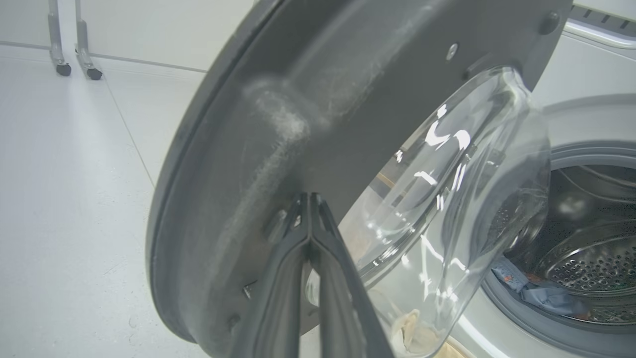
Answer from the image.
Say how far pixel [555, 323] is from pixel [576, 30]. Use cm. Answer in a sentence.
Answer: As the crow flies, pixel [555, 323] to pixel [576, 30] is 46 cm.
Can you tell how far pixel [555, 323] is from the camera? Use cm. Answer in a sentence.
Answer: The range from the camera to pixel [555, 323] is 39 cm.
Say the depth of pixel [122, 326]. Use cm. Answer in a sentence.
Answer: The distance between the lens and pixel [122, 326] is 47 cm.
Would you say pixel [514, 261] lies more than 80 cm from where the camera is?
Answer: No
